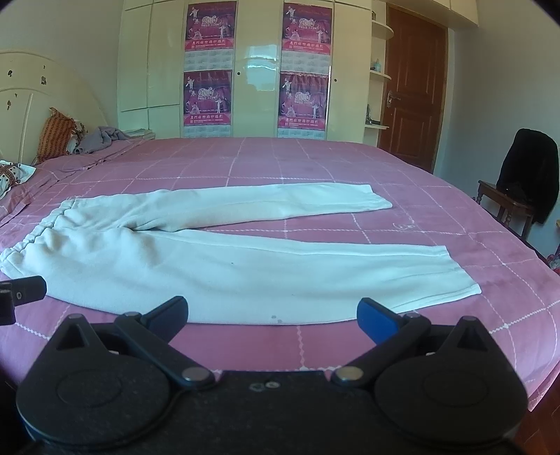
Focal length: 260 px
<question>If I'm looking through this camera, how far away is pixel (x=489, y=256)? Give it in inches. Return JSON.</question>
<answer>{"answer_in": 17.2}</answer>
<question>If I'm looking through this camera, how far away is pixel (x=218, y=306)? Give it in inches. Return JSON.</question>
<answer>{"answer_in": 11.5}</answer>
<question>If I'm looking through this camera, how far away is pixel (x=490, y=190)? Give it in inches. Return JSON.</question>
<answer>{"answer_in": 57.0}</answer>
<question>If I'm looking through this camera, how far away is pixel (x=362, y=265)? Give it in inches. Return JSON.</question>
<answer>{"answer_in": 15.0}</answer>
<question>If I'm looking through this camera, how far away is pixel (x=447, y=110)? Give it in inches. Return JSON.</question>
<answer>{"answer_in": 92.1}</answer>
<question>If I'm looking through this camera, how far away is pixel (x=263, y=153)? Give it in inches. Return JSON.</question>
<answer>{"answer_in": 41.2}</answer>
